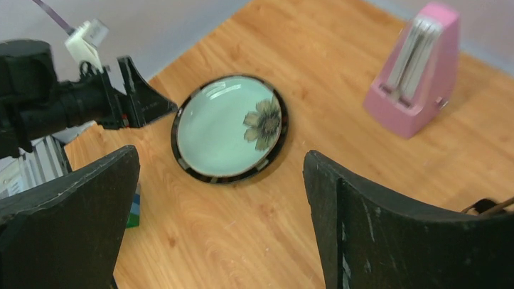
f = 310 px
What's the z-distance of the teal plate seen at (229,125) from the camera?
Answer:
About 56.9 centimeters
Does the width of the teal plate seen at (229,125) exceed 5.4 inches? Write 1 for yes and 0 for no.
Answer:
1
